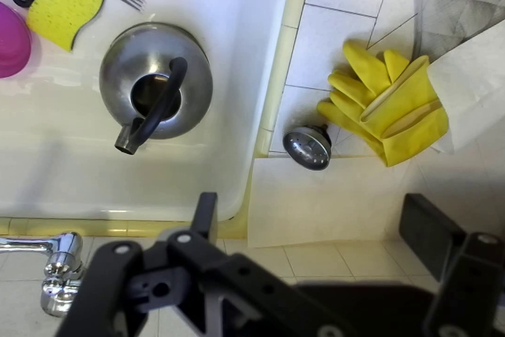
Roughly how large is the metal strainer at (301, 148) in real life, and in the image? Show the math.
True size ≈ 7.4 cm
Opposite edges: (285, 149), (331, 147)
Size in pixels = √((331 − 285)² + (149 − 147)²) = 46 px
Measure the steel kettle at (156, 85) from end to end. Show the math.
True size ≈ 18.7 cm
Opposite edges: (140, 24), (171, 137)
Size in pixels = √((171 − 140)² + (137 − 24)²) = 117 px
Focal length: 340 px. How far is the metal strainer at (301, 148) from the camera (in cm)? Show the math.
Distance = focal length × true size ÷ size in pixels = 340 × 7.4 ÷ 46 = 54.7 cm
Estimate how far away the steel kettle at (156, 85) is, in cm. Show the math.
Distance = focal length × true size ÷ size in pixels = 340 × 18.7 ÷ 117 = 54.3 cm
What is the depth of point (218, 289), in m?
0.090
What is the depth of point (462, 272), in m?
0.091
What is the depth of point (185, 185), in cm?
66.0
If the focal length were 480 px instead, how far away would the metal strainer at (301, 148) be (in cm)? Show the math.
Distance = focal length × true size ÷ size in pixels = 480 × 7.4 ÷ 46 = 77.2 cm
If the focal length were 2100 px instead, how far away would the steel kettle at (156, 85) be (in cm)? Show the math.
Distance = focal length × true size ÷ size in pixels = 2100 × 18.7 ÷ 117 = 335.6 cm
